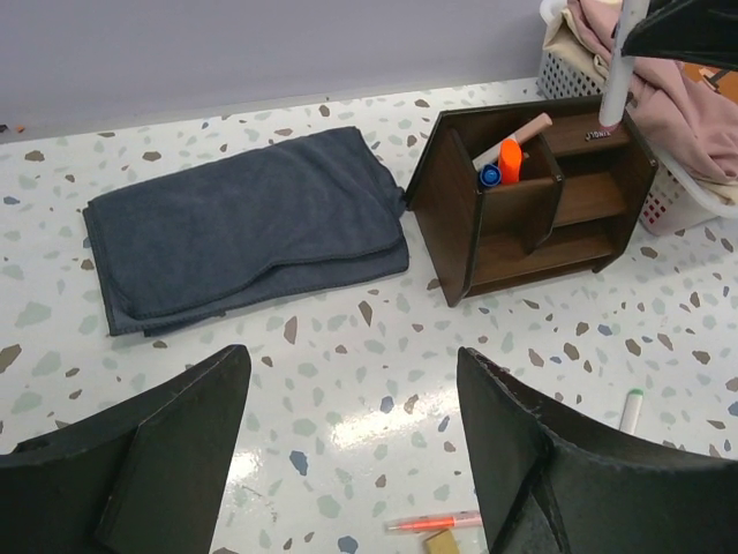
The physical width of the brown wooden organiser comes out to 228 mm.
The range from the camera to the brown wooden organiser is 401 mm.
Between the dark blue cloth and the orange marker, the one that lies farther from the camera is the dark blue cloth.
